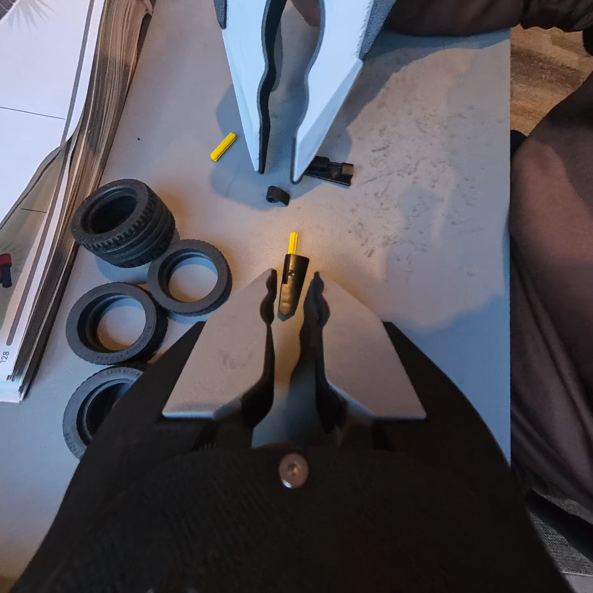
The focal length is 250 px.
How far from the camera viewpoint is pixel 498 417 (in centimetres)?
15.4

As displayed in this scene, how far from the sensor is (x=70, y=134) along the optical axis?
132mm

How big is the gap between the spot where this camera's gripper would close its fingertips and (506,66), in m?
0.269

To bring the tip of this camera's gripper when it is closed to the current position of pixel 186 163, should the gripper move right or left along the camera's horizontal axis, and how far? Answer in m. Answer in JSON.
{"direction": "left", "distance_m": 0.072}

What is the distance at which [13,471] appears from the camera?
0.119 meters

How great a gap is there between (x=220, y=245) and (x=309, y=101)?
3.60 inches

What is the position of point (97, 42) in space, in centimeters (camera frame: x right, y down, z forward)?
(-11.1, -14.1, 13.8)

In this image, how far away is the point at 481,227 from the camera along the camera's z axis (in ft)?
0.594

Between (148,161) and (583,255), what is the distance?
0.270m

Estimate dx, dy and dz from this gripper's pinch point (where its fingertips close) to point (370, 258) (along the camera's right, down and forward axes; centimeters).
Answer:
(4.9, -1.0, 1.4)

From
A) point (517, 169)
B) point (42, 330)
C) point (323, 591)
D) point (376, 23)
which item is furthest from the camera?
point (517, 169)

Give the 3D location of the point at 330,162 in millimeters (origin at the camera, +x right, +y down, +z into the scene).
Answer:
(24, -93, 173)

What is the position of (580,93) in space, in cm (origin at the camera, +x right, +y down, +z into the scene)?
(21.8, -15.6, 19.1)

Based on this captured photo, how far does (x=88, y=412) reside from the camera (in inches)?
4.44

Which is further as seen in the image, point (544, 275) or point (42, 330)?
point (544, 275)

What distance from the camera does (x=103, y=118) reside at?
0.489 feet

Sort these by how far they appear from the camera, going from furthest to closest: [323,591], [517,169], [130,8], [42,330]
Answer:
[517,169], [130,8], [42,330], [323,591]

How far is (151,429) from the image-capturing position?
60mm

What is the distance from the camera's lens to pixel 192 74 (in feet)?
0.580

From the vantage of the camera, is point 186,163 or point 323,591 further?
point 186,163

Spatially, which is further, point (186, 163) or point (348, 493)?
point (186, 163)

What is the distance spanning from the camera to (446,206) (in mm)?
181

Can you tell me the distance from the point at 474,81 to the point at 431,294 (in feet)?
0.637

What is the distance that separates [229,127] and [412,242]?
150 mm

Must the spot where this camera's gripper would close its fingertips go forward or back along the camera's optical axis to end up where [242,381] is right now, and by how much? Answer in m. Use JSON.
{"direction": "back", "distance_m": 0.080}

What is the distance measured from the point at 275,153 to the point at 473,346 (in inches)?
7.32

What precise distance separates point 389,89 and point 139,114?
185 mm
